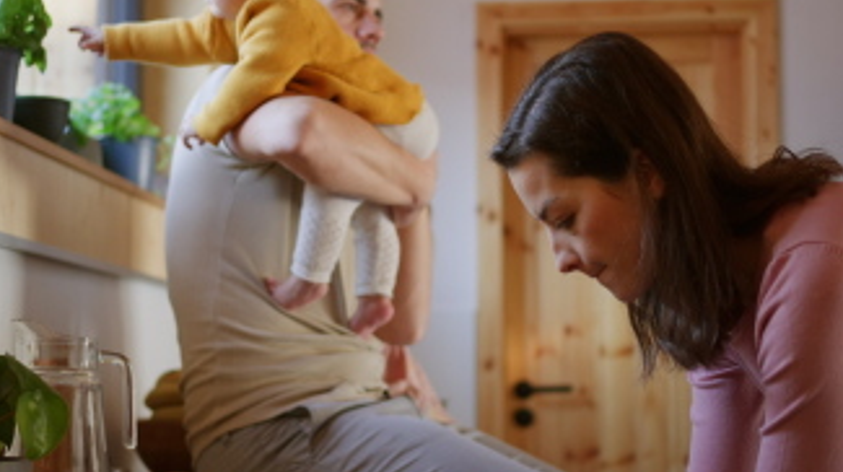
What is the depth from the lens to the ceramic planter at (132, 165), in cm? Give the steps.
Edge pixels: (102, 160), (156, 160)
Actual size parallel to the image plane ≈ 9.5 cm
Size in pixels = 156 - 102 = 54 px
Focal length ≈ 1460 px
Distance from the camera = focal length · actual size / size in pixels = 1460 · 9.5 / 54 = 256.9 cm
